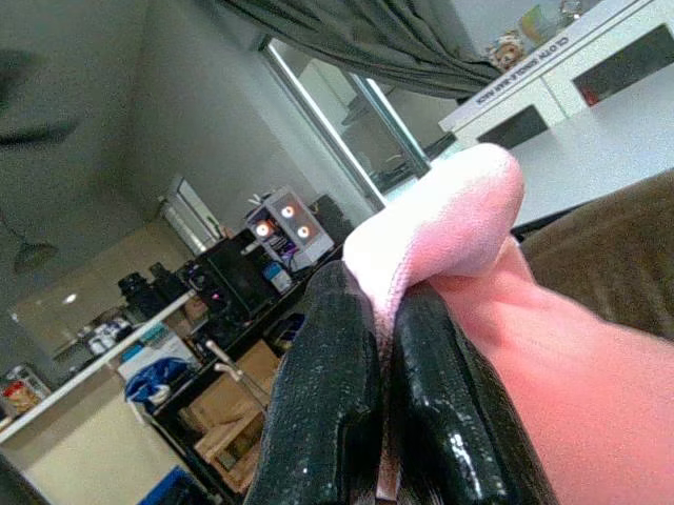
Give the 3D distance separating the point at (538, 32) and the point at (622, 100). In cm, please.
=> around 50.7 cm
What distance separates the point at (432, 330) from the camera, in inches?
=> around 2.7 in
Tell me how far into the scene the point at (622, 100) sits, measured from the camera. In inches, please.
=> around 39.5 in
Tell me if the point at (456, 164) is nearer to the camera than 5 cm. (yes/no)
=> no
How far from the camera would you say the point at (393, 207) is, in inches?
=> around 3.7 in
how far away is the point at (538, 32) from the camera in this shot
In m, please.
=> around 1.370 m
